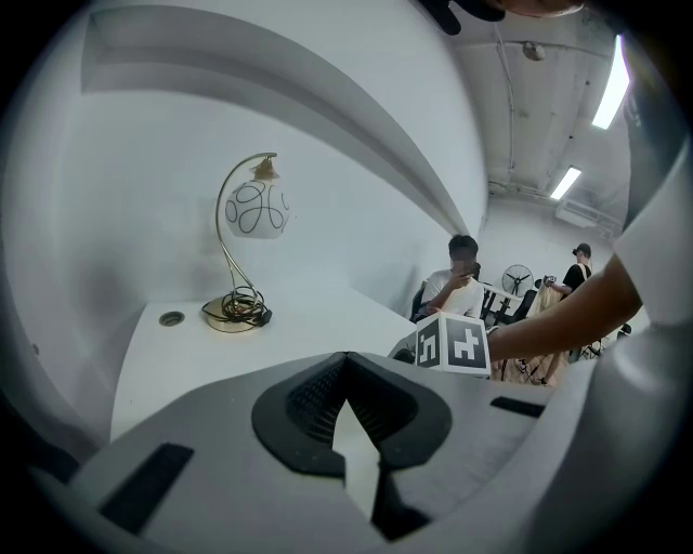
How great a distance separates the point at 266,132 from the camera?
0.365m

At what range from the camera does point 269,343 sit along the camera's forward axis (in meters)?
0.342

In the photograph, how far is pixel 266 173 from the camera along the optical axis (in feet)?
0.955

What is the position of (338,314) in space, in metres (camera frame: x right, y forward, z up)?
(-0.022, 0.545, -0.135)

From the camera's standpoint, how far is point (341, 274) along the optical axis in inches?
30.72

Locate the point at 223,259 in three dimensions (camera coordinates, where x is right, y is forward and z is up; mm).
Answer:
(-362, 423, 46)

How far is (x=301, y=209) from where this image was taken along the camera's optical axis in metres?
0.539

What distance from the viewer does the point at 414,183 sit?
0.940 m

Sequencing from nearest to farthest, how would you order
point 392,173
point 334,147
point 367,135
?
point 334,147 < point 367,135 < point 392,173

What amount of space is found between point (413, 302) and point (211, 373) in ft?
4.418

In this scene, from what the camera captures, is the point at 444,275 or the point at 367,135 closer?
the point at 367,135

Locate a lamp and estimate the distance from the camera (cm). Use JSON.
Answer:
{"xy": [255, 209], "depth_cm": 26.4}

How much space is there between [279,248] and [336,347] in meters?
0.372

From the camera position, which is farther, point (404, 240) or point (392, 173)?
point (404, 240)

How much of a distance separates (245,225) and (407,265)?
3.873 feet

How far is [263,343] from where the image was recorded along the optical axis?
0.337 meters

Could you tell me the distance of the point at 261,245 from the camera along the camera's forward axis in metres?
0.490

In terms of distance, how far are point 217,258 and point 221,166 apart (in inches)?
10.27
